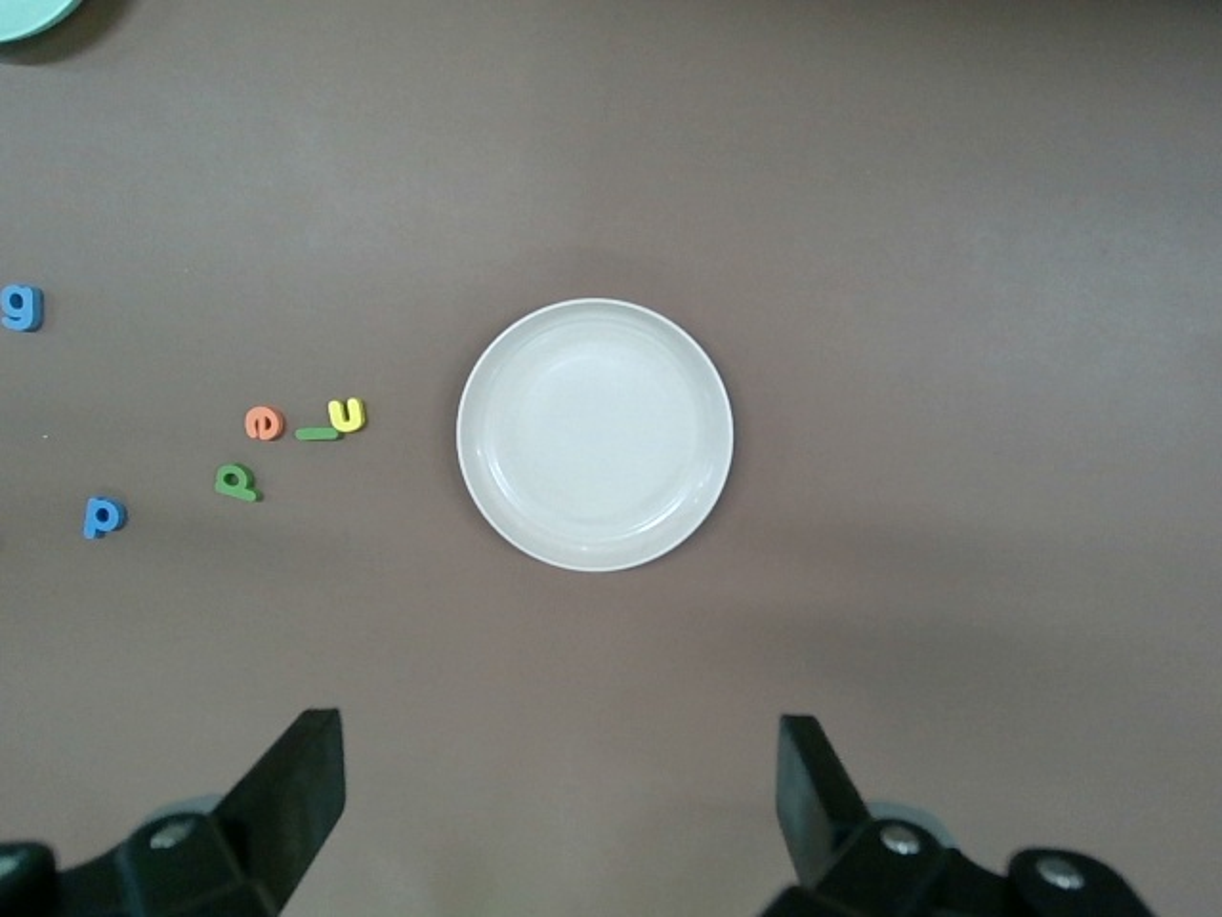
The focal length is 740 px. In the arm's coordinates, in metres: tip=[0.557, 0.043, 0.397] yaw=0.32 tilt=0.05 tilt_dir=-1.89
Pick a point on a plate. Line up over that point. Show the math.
Plate: pixel (596, 425)
Where the gripper would land: (610, 460)
Offset right in the picture ≈ -0.010 m
Offset up in the picture ≈ 0.027 m
Picture right, in the arm's axes = (cos(yaw), sin(yaw)) = (cos(0.32), sin(0.32)) = (0.949, 0.315)
Picture up, in the arm's axes = (-sin(yaw), cos(yaw)) = (-0.315, 0.949)
Move = offset right × picture right + offset up × picture up = -0.010 × (0.949, 0.315) + 0.027 × (-0.315, 0.949) = (-0.018, 0.022) m
Target = tip + move = (0.557, 0.043) + (-0.018, 0.022) = (0.539, 0.065) m
Distance to move = √((-0.018)² + 0.022²) = 0.028 m
Lined up already (within 0.02 m)? 0.028 ≥ 0.02, so no
